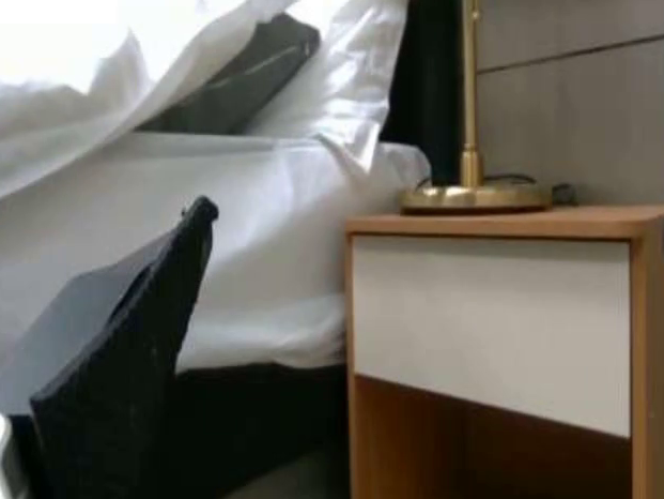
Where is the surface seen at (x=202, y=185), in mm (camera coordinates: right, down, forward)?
(-150, -56, 637)

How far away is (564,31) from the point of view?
2.614 ft

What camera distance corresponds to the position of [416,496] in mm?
858

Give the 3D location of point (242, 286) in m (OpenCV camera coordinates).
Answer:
(-0.106, 0.033, 0.649)

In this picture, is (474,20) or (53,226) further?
(474,20)

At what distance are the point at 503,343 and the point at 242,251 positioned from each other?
318mm

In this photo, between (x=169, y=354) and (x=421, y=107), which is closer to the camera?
(x=169, y=354)

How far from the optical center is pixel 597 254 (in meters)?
0.485

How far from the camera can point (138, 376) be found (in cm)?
9.6

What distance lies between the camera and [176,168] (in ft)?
2.031

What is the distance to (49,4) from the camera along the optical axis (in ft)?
1.858

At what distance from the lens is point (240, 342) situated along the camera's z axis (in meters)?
0.645

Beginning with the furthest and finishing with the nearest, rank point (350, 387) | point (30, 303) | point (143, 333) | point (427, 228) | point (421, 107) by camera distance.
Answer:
point (421, 107), point (350, 387), point (427, 228), point (30, 303), point (143, 333)

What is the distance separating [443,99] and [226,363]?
54.4 centimetres

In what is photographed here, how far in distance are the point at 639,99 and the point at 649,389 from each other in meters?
0.394

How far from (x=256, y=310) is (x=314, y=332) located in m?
0.095

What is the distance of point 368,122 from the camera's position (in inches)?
31.74

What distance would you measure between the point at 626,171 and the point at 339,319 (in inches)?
18.42

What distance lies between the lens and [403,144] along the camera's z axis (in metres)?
0.977

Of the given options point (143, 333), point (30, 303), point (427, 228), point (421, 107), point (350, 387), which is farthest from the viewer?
point (421, 107)

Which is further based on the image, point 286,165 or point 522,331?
point 286,165

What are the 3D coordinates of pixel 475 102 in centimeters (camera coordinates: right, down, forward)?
(21.4, -16.5, 75.5)
